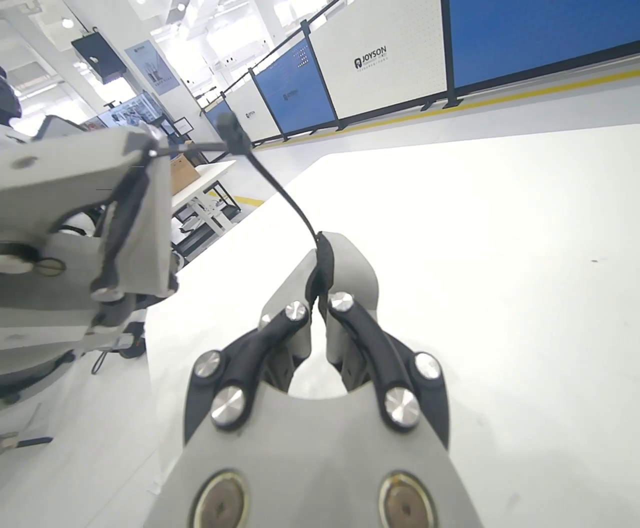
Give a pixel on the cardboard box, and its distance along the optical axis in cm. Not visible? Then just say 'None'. (181, 172), 140.5 cm
